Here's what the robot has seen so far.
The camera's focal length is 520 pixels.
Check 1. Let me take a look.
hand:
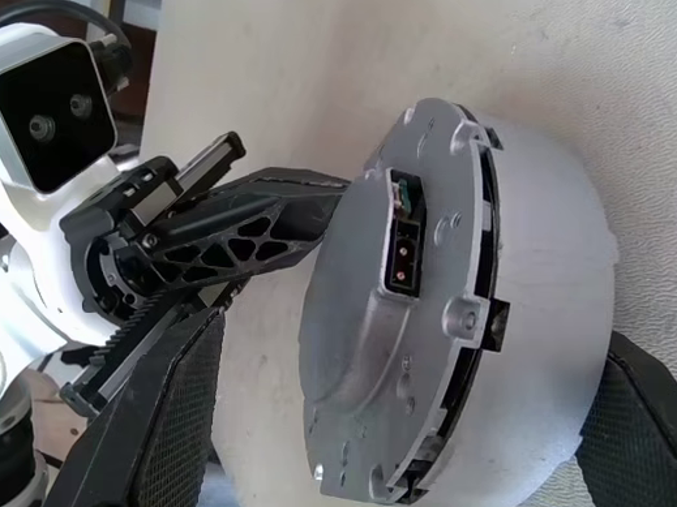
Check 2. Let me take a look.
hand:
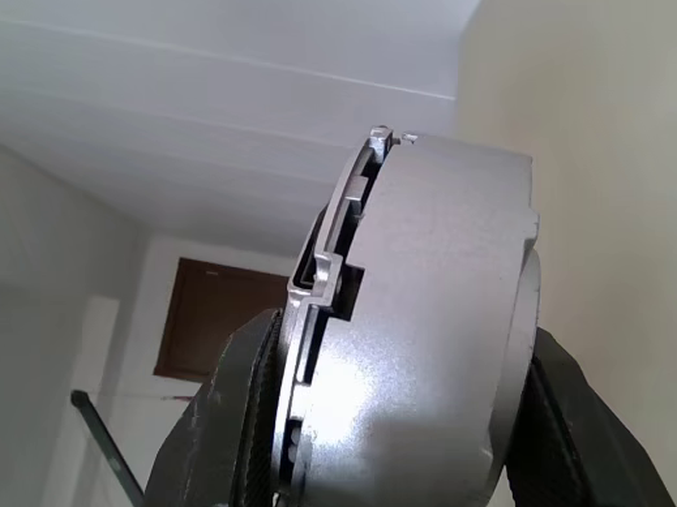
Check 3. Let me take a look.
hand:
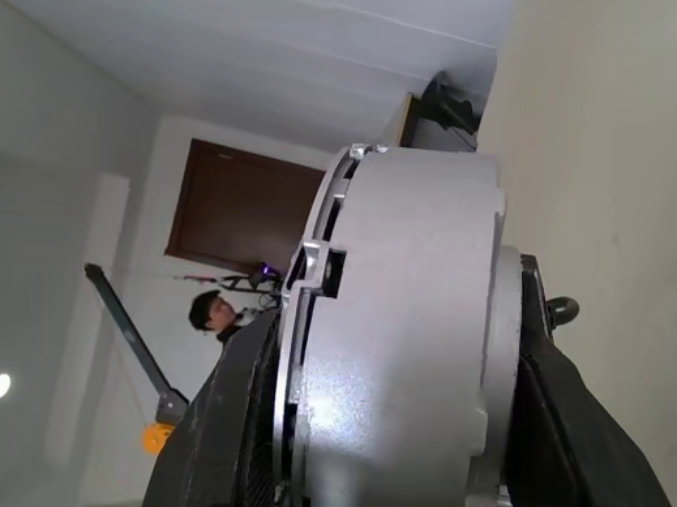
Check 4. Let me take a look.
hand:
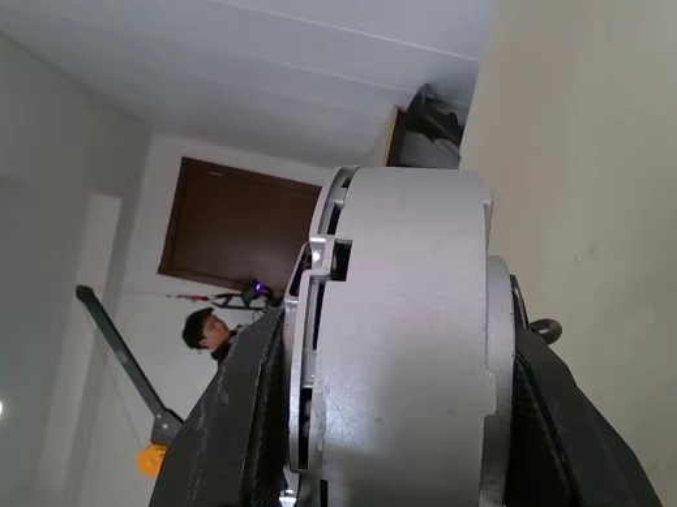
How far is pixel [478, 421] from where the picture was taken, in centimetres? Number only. 7.0
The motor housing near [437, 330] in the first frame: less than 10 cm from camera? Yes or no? yes
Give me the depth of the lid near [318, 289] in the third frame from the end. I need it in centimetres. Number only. 7.8
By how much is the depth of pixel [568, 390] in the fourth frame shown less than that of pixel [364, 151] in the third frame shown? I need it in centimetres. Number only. 2.3
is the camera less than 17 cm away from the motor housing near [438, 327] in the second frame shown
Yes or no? yes
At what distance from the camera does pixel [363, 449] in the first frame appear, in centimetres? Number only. 9.5
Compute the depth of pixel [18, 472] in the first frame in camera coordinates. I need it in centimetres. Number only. 24.2
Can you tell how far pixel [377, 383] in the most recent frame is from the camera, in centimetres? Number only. 7.2
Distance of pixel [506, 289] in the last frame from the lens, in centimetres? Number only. 8.2
